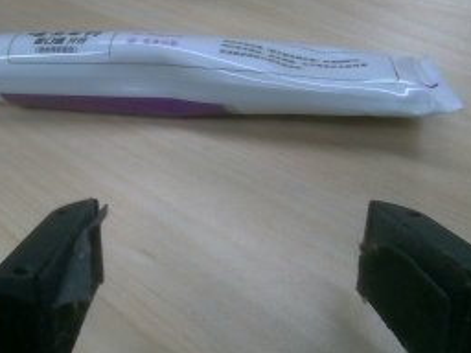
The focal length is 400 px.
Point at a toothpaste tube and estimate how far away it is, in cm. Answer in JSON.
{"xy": [201, 72], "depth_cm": 14.9}
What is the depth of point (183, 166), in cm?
15.8
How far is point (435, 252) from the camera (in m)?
0.069
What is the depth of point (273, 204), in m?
0.144
